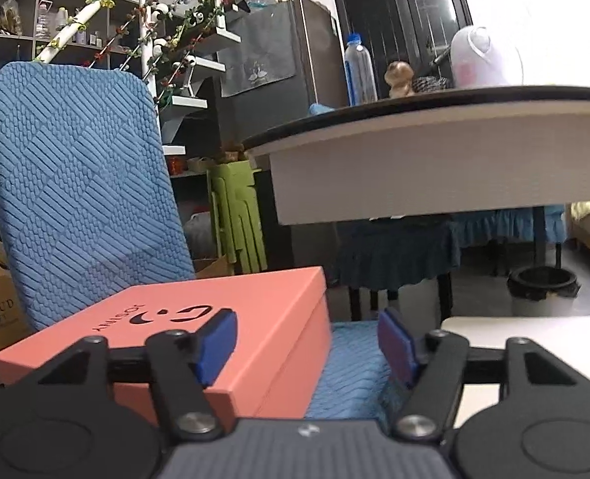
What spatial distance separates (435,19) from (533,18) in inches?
26.09

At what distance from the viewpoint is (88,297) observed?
46.5 cm

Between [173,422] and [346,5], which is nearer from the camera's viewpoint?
[173,422]

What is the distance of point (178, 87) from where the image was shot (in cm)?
145.8

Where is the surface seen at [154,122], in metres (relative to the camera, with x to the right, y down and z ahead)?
(-0.262, -0.215, 0.638)

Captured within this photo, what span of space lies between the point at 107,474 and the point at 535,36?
2.48 meters

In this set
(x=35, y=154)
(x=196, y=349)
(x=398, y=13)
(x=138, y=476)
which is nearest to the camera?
(x=138, y=476)

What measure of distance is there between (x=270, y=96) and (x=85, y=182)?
1.61 meters

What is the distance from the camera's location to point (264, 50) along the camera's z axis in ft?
6.14

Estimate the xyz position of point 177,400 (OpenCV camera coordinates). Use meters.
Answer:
(-0.023, 0.031, 0.064)

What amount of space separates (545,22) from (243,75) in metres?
1.86

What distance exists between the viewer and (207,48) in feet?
6.06

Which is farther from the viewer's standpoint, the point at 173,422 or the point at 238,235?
the point at 238,235

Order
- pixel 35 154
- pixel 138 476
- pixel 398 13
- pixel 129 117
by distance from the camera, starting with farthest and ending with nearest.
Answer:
pixel 398 13
pixel 129 117
pixel 35 154
pixel 138 476

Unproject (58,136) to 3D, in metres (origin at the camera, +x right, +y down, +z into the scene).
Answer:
(-0.357, -0.151, 0.464)

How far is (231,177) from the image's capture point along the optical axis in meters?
1.77

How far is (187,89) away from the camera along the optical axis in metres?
1.47

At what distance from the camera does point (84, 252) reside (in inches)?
18.61

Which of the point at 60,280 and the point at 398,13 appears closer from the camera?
the point at 60,280

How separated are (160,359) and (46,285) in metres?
0.44

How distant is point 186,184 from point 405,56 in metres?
1.70

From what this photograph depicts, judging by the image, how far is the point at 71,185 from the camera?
473mm

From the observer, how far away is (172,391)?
68mm
